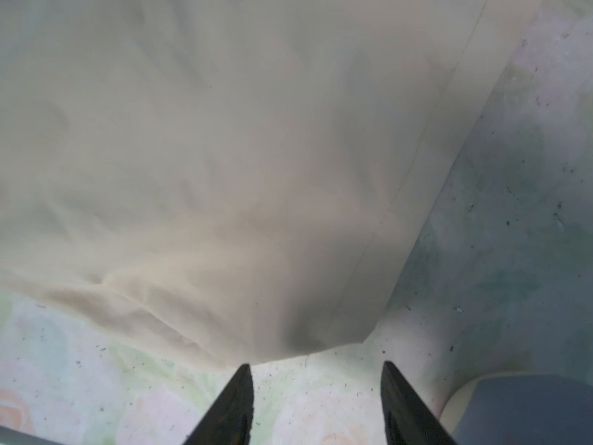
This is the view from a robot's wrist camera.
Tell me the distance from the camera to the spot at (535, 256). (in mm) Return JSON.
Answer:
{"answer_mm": 143}
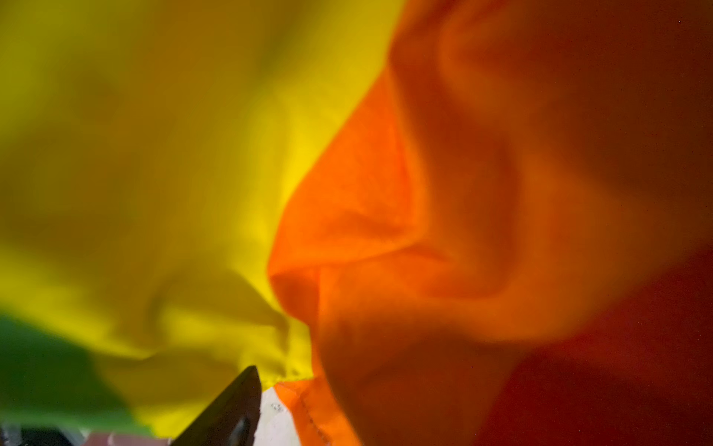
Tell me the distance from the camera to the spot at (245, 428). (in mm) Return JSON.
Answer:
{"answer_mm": 82}
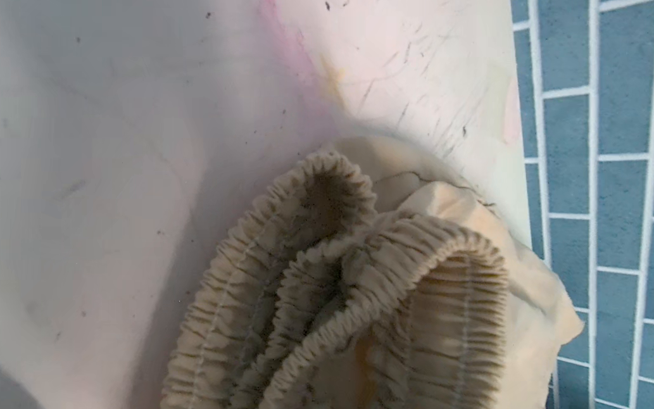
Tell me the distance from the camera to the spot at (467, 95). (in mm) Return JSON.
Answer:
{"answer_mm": 315}
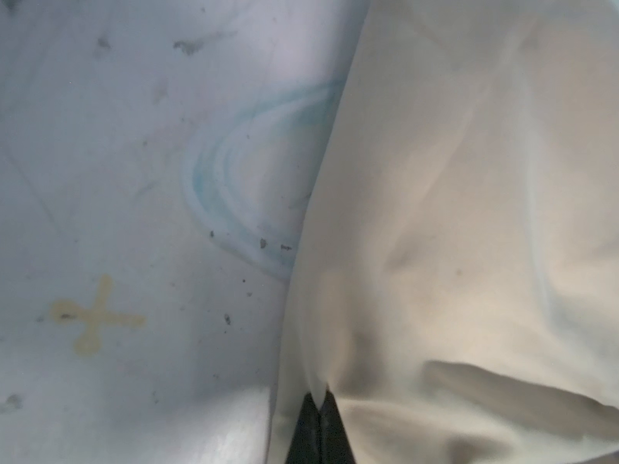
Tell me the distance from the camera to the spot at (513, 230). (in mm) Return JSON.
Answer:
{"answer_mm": 90}
